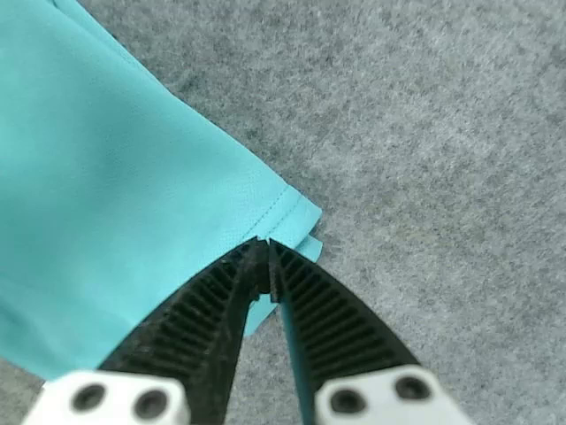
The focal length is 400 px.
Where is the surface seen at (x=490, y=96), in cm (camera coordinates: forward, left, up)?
(17.9, -9.4, 4.9)

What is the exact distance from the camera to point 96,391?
76mm

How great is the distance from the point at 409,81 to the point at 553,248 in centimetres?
11.7

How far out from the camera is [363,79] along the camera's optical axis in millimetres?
173

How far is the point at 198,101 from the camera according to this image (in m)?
0.173

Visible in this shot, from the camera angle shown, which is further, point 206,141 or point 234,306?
point 206,141

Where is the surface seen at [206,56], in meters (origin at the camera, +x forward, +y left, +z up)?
(0.168, 0.030, 0.063)

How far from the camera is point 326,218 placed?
192mm

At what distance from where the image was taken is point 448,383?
0.227 metres

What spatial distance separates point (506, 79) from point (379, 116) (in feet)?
0.188

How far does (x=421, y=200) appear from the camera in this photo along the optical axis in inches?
7.56

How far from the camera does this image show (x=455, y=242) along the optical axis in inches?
7.87

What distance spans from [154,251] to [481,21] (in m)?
0.174

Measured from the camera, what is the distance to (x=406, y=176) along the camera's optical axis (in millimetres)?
188

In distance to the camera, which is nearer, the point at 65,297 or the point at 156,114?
the point at 156,114

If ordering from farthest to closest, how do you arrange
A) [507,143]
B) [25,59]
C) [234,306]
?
[507,143]
[25,59]
[234,306]

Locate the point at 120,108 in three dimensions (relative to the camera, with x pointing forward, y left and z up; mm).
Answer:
(167, 65, 41)

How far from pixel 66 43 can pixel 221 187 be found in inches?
3.25

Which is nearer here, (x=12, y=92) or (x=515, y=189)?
(x=12, y=92)

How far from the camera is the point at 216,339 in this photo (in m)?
0.092

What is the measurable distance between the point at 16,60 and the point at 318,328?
156 mm

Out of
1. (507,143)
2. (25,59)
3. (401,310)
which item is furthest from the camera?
(401,310)

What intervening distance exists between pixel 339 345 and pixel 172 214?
0.114 meters
